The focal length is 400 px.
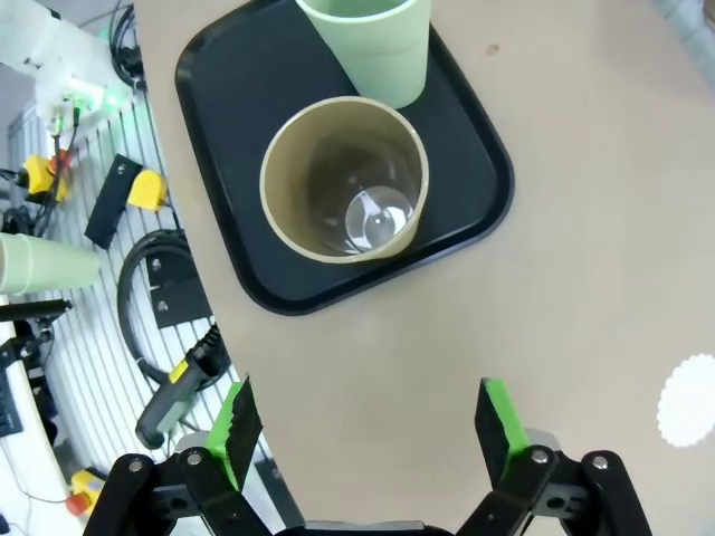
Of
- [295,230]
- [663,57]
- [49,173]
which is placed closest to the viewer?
[295,230]

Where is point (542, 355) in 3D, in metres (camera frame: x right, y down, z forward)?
(0.159, 0.064, 0.328)

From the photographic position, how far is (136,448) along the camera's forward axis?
0.571 m

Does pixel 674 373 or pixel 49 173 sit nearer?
pixel 674 373

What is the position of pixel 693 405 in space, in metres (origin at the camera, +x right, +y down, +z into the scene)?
(0.337, 0.125, 0.299)

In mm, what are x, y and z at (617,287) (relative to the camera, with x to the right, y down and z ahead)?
(230, 4, 315)

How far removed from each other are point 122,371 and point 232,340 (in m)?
0.341

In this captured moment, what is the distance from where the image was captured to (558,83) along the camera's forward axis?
320 mm

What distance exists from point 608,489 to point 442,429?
0.282 metres

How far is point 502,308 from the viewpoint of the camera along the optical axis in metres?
0.334

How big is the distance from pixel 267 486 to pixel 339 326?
1.038 feet

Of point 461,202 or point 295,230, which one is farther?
point 461,202

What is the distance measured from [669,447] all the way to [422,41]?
435mm

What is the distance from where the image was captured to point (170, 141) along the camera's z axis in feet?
1.274

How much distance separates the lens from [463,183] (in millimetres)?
335

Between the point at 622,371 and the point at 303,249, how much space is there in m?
0.310

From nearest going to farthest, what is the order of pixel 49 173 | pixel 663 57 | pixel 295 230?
pixel 295 230
pixel 663 57
pixel 49 173

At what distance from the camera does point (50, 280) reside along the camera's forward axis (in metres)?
0.473

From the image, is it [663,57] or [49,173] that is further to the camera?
[49,173]

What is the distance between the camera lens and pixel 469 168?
0.333m

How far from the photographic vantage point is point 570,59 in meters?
0.316

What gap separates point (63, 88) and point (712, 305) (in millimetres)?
934

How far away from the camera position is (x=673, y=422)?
0.994 ft
